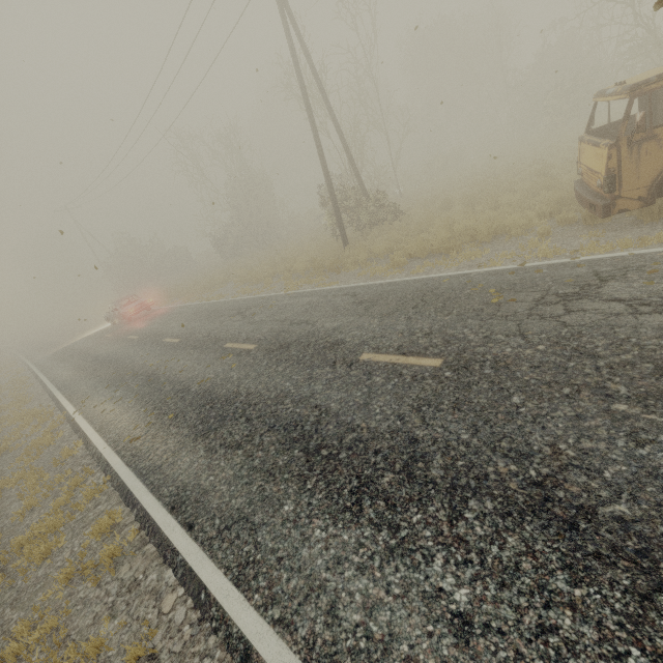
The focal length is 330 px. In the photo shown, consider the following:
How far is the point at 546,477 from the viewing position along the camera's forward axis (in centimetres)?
286

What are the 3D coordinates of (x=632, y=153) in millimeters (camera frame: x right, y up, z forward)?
(5663, 3343, 6238)

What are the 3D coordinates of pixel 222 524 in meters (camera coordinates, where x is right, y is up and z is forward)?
(-1.28, -2.27, 3.89)

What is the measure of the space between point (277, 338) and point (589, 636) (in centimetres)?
713

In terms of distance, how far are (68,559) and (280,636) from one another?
3.72m

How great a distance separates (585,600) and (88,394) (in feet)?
41.9

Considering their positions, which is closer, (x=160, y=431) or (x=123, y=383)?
(x=160, y=431)

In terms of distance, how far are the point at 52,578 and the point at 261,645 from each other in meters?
3.73

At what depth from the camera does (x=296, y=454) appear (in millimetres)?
4363

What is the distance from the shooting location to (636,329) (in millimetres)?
3924

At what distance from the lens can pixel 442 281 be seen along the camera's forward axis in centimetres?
761

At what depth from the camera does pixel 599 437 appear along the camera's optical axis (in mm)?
2969

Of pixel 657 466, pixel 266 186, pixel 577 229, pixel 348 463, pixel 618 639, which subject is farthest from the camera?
pixel 266 186

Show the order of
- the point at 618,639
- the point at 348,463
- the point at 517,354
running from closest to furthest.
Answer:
the point at 618,639 < the point at 348,463 < the point at 517,354

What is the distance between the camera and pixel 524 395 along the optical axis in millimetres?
3705

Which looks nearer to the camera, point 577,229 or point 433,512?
point 433,512

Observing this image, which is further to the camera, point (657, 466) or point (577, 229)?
point (577, 229)

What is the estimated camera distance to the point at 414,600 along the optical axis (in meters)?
2.50

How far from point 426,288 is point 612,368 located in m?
4.35

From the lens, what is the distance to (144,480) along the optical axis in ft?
17.5

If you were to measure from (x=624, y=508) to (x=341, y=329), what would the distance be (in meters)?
5.33

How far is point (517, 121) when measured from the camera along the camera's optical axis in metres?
27.2

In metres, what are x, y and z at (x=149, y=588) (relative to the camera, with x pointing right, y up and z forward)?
(-2.04, -2.88, 3.71)
